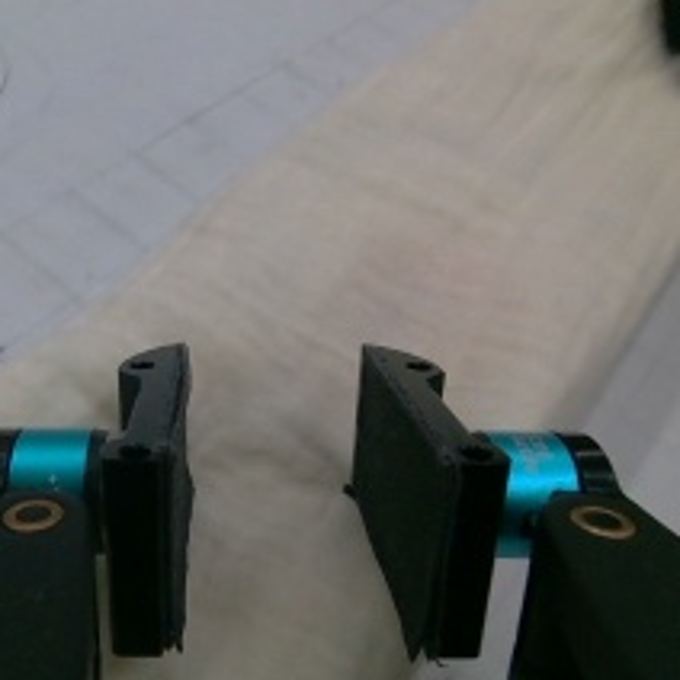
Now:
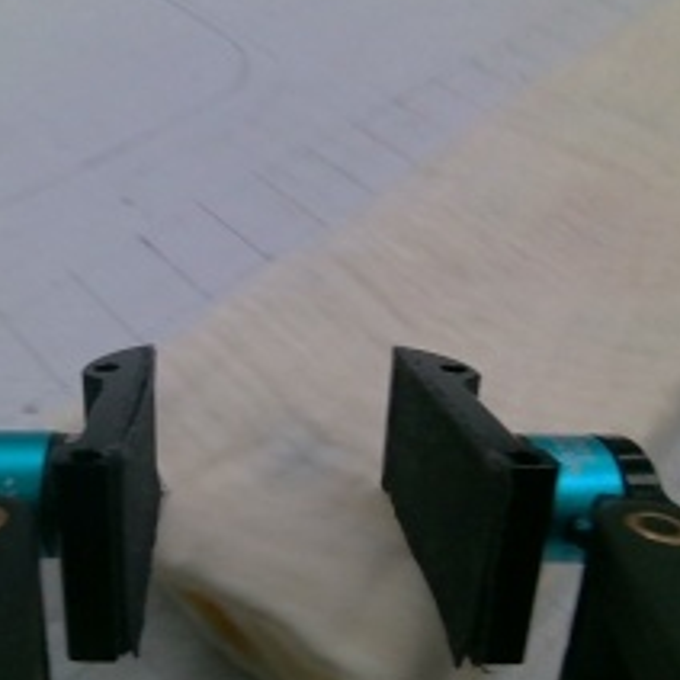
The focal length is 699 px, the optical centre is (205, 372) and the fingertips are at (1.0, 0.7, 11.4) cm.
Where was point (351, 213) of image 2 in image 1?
[117, 277]
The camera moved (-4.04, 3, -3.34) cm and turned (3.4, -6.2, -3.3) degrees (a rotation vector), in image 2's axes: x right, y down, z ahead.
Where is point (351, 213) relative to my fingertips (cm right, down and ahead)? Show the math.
In image 1: (117, 277)
Lens distortion: small
Corrected for the turn = (117, 277) rotated by (-3.4, 6.2, 3.3) degrees = (198, 317)
Parallax in x = 198 - 351 = -153 px
Pixels from centre = 198 - 205 = -7 px
Depth = (focal length × move right - pixels from centre × move ahead) / parallax = (699 × (-4.04) - (-7) × (-3.34)) / (-153) = (-2823.96 - 23.38) / (-153) = -2847.34 / (-153) = 18.6 cm
Right of the camera = (x - centre x) × depth / focal length = (351 - 205) × 18.6 / 699 = 3.9 cm
Down from the camera = (y - centre y) × depth / focal length = (213 - 372) × 18.6 / 699 = -4.2 cm
Offset = (right, down, depth) - fingertips = (3.9, -4.2, 18.6) - (1.0, 0.7, 11.4) = (2.9, -4.9, 7.2) cm
Between the fingers? no
